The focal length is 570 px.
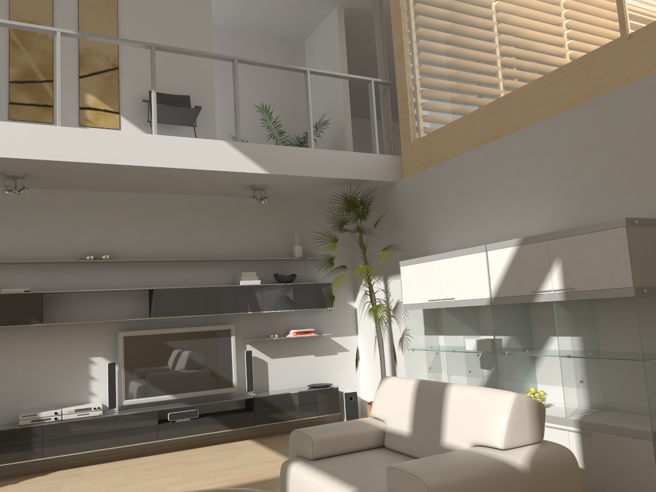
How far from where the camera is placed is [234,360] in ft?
20.5

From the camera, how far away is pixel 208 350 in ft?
20.1

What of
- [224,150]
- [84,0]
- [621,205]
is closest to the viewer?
[621,205]

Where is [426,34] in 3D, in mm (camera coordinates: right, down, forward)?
(1038, -2228, 5996)

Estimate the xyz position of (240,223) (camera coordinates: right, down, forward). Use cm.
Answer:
(-101, -26, 658)

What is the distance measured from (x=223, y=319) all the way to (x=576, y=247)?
12.8 feet

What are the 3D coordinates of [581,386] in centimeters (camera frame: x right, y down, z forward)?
(174, 97, 390)

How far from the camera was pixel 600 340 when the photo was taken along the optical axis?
4.03 m

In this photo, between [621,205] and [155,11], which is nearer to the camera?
[621,205]

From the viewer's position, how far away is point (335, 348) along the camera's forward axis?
692 cm

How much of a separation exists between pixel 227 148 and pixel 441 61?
234 centimetres

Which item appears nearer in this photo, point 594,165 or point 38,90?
point 594,165

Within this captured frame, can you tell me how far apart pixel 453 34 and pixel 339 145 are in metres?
2.40

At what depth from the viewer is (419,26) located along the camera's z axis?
6.10 meters

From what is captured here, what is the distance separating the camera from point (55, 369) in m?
5.52

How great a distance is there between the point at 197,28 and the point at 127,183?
222 cm

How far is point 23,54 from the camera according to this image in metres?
5.76

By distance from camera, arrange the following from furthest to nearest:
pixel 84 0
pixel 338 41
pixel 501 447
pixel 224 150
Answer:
pixel 338 41 → pixel 84 0 → pixel 224 150 → pixel 501 447

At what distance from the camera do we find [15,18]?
5.77 metres

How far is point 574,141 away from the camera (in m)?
4.22

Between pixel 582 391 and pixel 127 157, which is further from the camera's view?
pixel 127 157

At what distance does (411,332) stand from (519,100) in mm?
2327

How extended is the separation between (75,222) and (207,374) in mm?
2081
